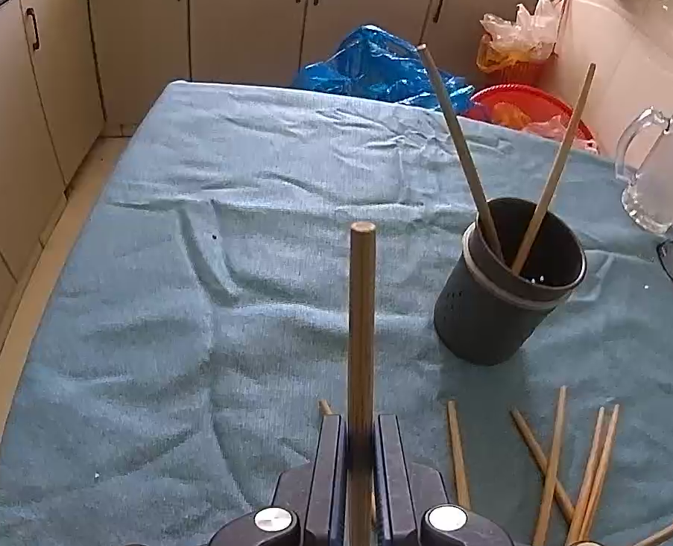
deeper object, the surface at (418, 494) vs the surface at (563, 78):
surface at (563, 78)
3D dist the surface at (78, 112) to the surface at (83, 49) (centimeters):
21.9
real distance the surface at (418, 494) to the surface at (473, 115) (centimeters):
77.0
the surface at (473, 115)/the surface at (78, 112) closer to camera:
surface at (473, 115)
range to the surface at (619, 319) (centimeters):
38.1
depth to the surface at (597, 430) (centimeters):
29.2
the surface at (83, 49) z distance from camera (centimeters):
121.9
